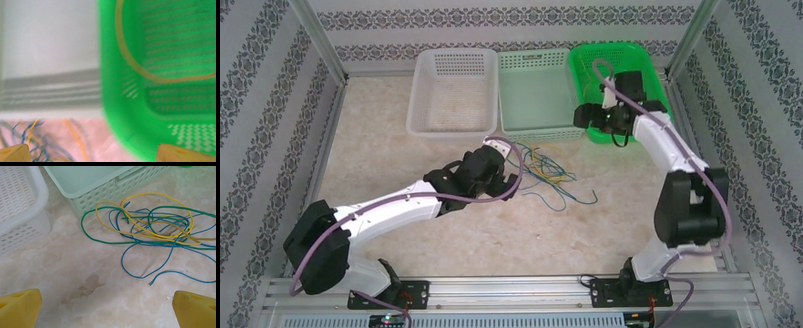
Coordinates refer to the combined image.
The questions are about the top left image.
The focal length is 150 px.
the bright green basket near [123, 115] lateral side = right
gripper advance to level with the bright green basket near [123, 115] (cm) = 4.8
